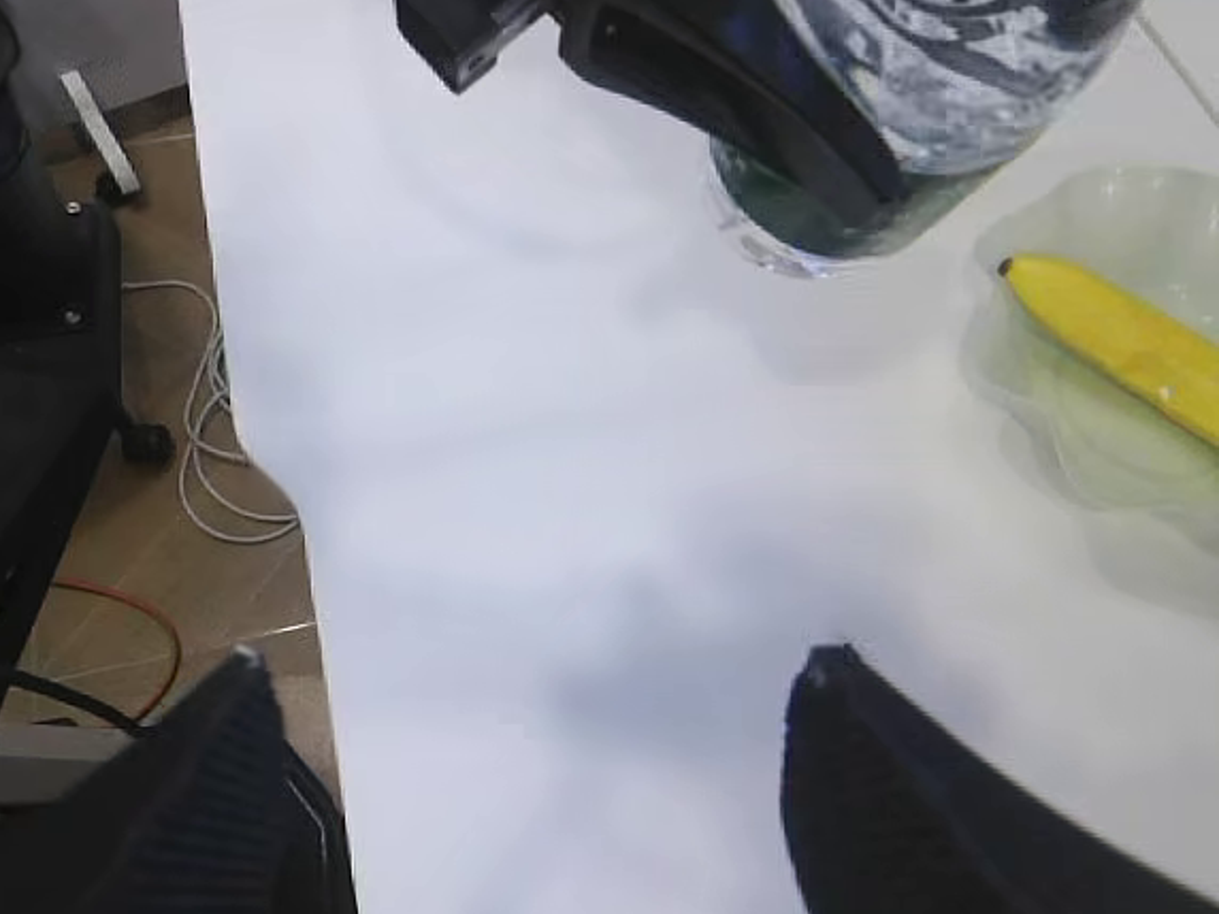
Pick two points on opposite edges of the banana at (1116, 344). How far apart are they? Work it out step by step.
Actual size ≈ 4.0 cm
Edges: (1099, 371), (1145, 302)
Apparent size = sqrt((1145 - 1099)^2 + (371 - 302)^2) = 83 px
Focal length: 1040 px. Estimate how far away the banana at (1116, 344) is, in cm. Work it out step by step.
Depth = focal length * actual size / apparent size = 1040 * 4.0 / 83 = 50.1 cm
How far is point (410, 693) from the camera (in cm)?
46.0
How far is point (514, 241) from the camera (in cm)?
58.5
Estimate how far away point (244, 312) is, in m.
0.56
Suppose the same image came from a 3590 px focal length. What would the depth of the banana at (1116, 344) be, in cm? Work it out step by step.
Depth = focal length * actual size / apparent size = 3590 * 4.0 / 83 = 173.0 cm
